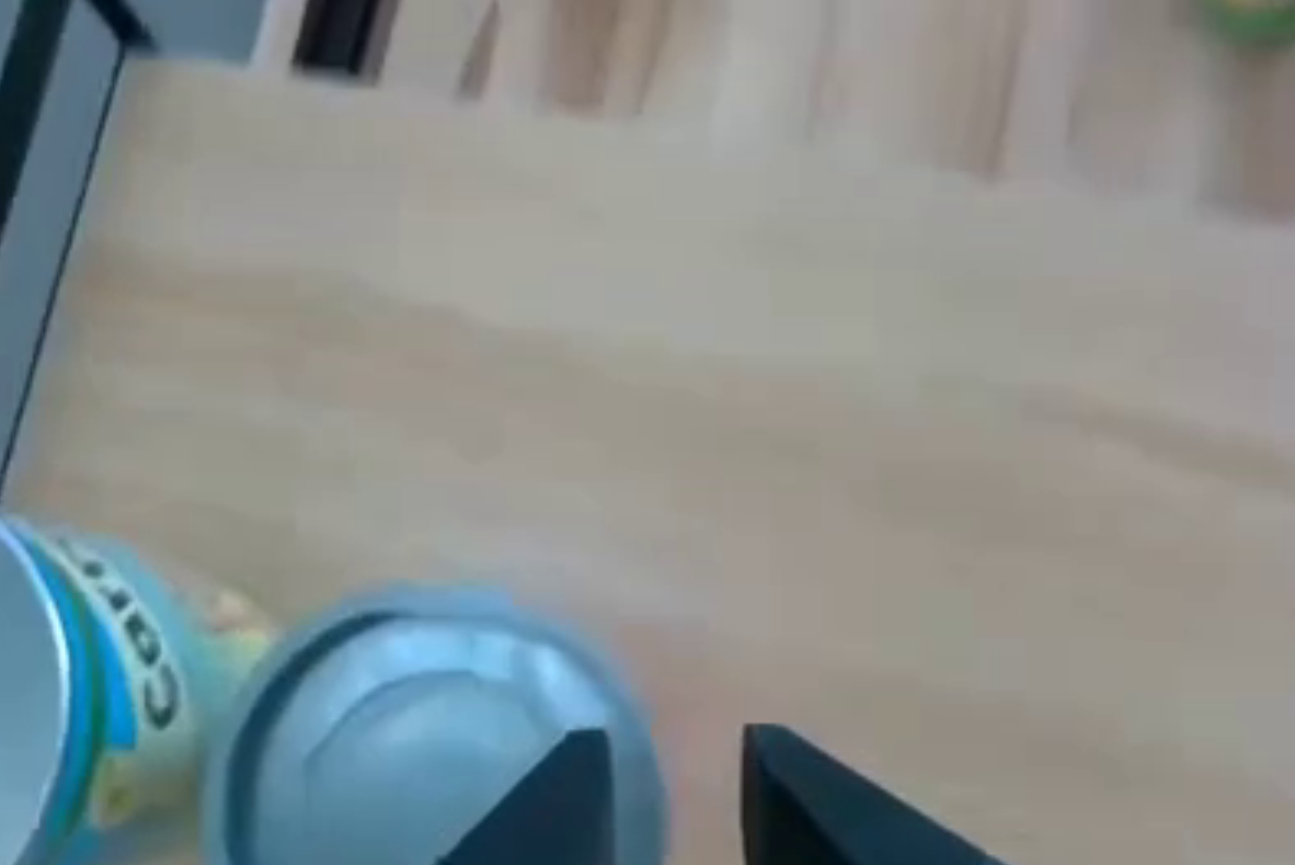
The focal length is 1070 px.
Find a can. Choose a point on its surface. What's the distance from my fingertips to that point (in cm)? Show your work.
Where the fingertips would meet: pixel (674, 776), depth ≈ 11.0 cm
Can: pixel (415, 695), depth ≈ 15.1 cm
Forward = object depth − fingertip depth = 15.1 − 11.0 = 4.1 cm
Right of the fingertips ≈ -3.3 cm
Down from the fingertips ≈ -0.4 cm
Distance = √(forward² + right² + down²) = √(4.1² + (-3.3)² + (-0.4)²) = 5.3 cm
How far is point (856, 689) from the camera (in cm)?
22.7
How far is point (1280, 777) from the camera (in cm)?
21.7
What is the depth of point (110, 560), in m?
0.17
